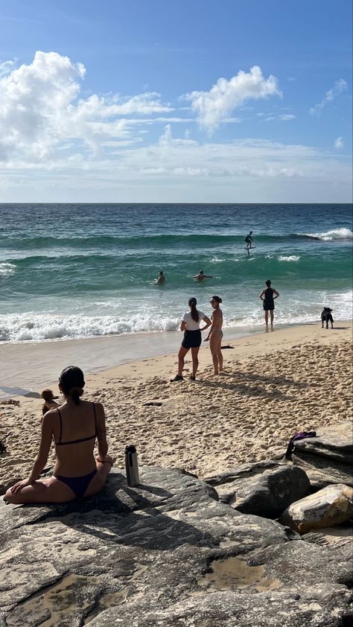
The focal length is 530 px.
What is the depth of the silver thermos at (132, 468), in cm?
439.8
